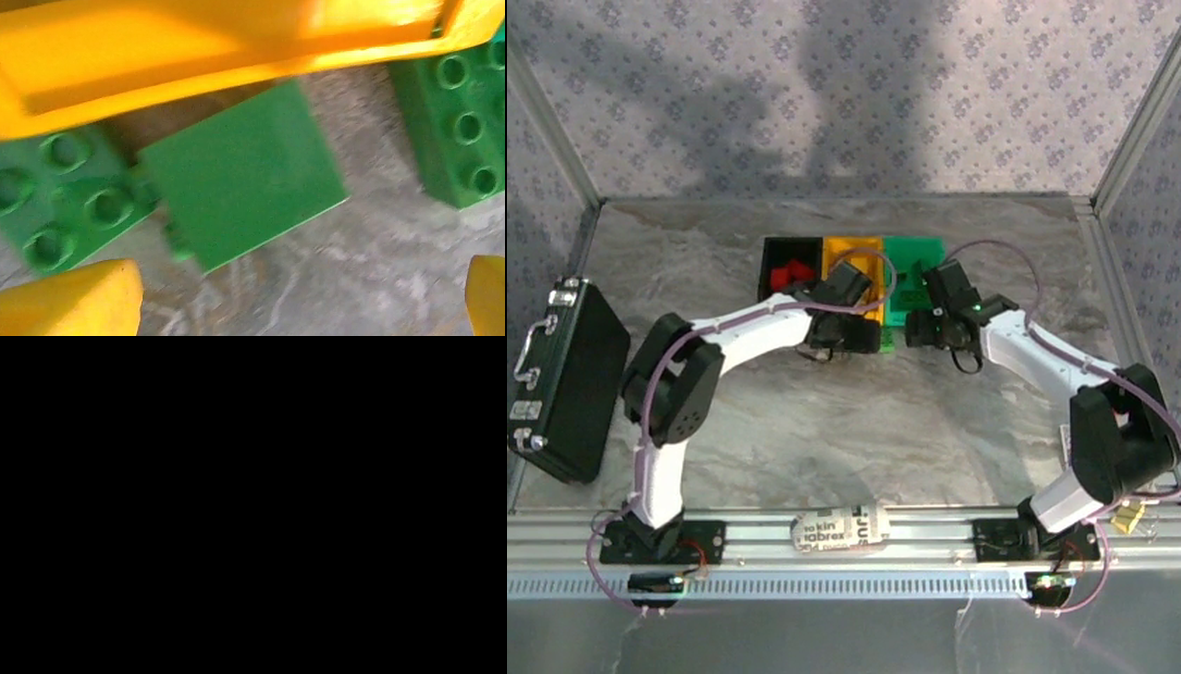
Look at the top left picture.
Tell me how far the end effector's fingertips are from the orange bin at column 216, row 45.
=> The orange bin at column 216, row 45 sits 0.05 m from the gripper's fingertips.
